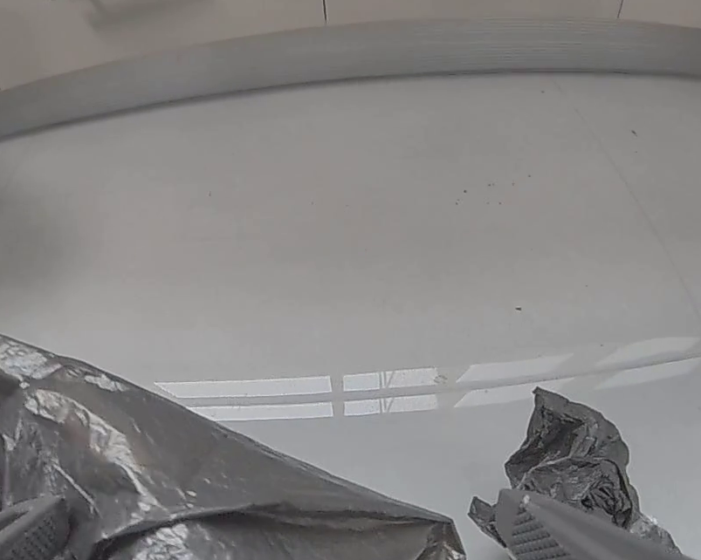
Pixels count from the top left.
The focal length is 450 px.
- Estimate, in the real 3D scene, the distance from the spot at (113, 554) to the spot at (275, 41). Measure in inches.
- 23.7 inches.
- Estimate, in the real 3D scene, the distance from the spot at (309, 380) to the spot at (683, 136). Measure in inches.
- 23.4 inches.
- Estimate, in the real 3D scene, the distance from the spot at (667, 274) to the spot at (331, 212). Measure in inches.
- 13.7 inches.
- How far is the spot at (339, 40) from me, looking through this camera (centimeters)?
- 55.7 centimeters.
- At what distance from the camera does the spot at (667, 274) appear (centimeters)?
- 41.6 centimeters.
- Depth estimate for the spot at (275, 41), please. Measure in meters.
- 0.547 meters.
